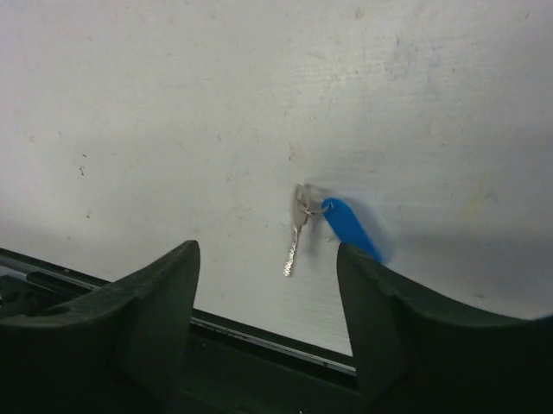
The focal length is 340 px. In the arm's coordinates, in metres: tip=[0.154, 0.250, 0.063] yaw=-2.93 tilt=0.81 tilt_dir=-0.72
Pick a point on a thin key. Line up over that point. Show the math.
Thin key: at (300, 197)
Going straight down, the gripper lands at: (323, 217)
Error right in the image ≈ -0.016 m
Error up in the image ≈ 0.010 m
Image right, in the arm's axes = (cos(yaw), sin(yaw)) = (cos(-2.93), sin(-2.93)) = (-0.978, -0.210)
Image up, in the arm's axes = (-sin(yaw), cos(yaw)) = (0.210, -0.978)
Move = error right × image right + error up × image up = -0.016 × (-0.978, -0.210) + 0.010 × (0.210, -0.978) = (0.018, -0.006) m
New position = tip + move = (0.154, 0.250) + (0.018, -0.006) = (0.172, 0.244) m
Length of the move = √(0.018² + (-0.006)²) = 0.019 m
Already lined up (within 0.02 m)? 0.019 < 0.02, so yes
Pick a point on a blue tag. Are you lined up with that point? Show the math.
Blue tag: at (340, 217)
Going straight down, the gripper lands at: (323, 217)
Error right in the image ≈ 0.011 m
Error up in the image ≈ 0.002 m
Image right, in the arm's axes = (cos(yaw), sin(yaw)) = (cos(-2.93), sin(-2.93)) = (-0.978, -0.210)
Image up, in the arm's axes = (-sin(yaw), cos(yaw)) = (0.210, -0.978)
Move = error right × image right + error up × image up = 0.011 × (-0.978, -0.210) + 0.002 × (0.210, -0.978) = (-0.010, -0.004) m
New position = tip + move = (0.154, 0.250) + (-0.010, -0.004) = (0.144, 0.246) m
Length of the move = √((-0.010)² + (-0.004)²) = 0.011 m
Lined up (within 0.02 m)? 0.011 < 0.02, so yes
